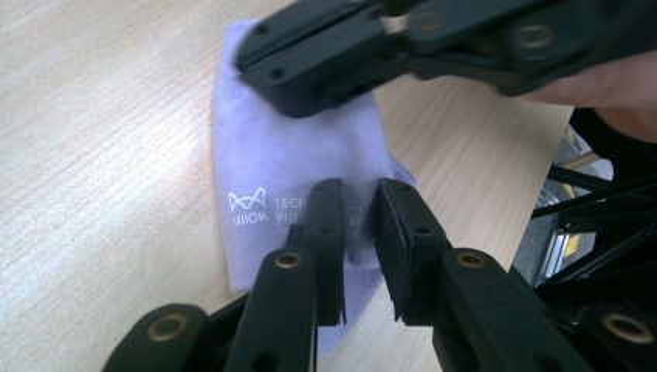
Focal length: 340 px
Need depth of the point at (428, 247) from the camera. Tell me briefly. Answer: Roughly 6.9 cm from the viewpoint.
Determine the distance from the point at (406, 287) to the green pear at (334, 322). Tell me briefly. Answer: I can't answer that: there isn't a green pear in the photo.
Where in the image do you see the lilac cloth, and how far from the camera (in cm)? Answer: (271, 163), 9.1 cm
